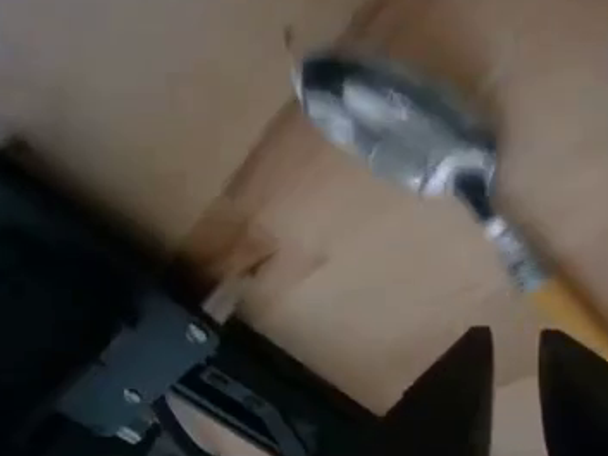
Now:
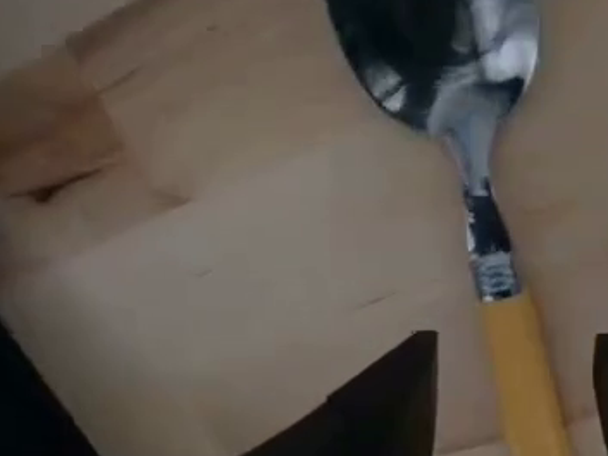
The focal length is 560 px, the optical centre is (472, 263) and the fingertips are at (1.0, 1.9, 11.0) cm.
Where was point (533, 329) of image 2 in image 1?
[567, 296]
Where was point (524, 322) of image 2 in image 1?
[559, 294]
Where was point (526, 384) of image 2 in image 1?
[577, 332]
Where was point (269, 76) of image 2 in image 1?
[339, 184]
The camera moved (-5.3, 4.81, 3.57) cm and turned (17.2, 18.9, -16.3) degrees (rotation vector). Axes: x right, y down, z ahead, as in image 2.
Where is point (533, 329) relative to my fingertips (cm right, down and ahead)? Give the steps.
Match in image 1: (567, 296)
Lens distortion: small
Without the rotation = (567, 296) rotated by (-17.2, -18.9, 16.3) degrees = (342, 473)
Disparity in x = 342 - 533 = -191 px
Pixels from centre = 342 - 472 = -130 px
Depth = (focal length × move right - pixels from centre × move ahead) / disparity = (560 × (-5.3) - (-130) × 3.57) / (-191) = (-2968 - (-464.1)) / (-191) = -2503.9 / (-191) = 13.1 cm
Right of the camera = (x - centre x) × depth / focal length = (533 - 472) × 13.1 / 560 = 1.4 cm
Down from the camera = (y - centre y) × depth / focal length = (329 - 263) × 13.1 / 560 = 1.5 cm
From the fingertips = (right, down, depth) - fingertips = (1.4, 1.5, 13.1) - (1.0, 1.9, 11.0) = (0.4, -0.4, 2.1) cm
If I closed now, would that point be between the fingertips? no
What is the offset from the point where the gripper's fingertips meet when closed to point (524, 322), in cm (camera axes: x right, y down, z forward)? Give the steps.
Match in image 1: (559, 294)
Lens distortion: small
Without the rotation = (559, 294) rotated by (-17.2, -18.9, 16.3) degrees = (334, 469)
Disparity in x = 334 - 524 = -190 px
Pixels from centre = 334 - 472 = -138 px
Depth = (focal length × move right - pixels from centre × move ahead) / disparity = (560 × (-5.3) - (-138) × 3.57) / (-190) = (-2968 - (-492.66)) / (-190) = -2475.34 / (-190) = 13.0 cm
Right of the camera = (x - centre x) × depth / focal length = (524 - 472) × 13.0 / 560 = 1.2 cm
Down from the camera = (y - centre y) × depth / focal length = (322 - 263) × 13.0 / 560 = 1.4 cm
From the fingertips = (right, down, depth) - fingertips = (1.2, 1.4, 13.0) - (1.0, 1.9, 11.0) = (0.2, -0.5, 2.0) cm
If I closed now, would that point be between the fingertips? no
